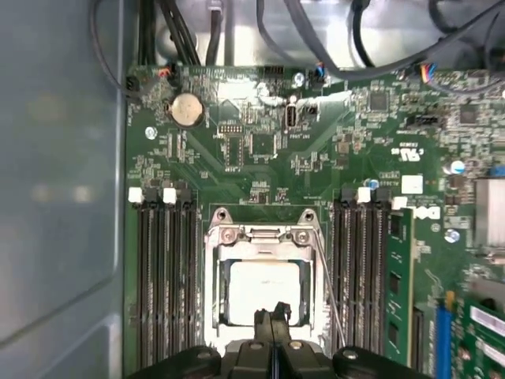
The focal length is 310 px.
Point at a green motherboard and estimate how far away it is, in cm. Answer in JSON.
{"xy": [260, 146], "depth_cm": 20.2}
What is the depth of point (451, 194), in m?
0.200
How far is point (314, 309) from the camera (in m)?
0.199
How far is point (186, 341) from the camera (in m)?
0.202
